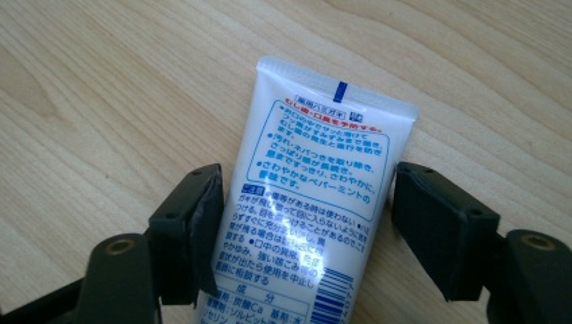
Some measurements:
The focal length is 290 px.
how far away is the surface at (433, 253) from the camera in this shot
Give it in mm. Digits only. 73
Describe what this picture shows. A white tube with blue and red Japanese text lies on a light wooden surface between two black gripper fingers.
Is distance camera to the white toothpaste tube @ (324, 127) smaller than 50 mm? No
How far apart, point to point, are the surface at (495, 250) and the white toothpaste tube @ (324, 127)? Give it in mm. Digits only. 51
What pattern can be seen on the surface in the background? Light wood grain
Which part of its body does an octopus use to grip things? An octopus grips things with the suckers on its arms.
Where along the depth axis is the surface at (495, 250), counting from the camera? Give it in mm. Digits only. 64
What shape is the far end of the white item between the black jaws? It is flat and wide with a straight edge.
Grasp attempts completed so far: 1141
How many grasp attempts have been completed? 1141 grasp attempts have been completed.
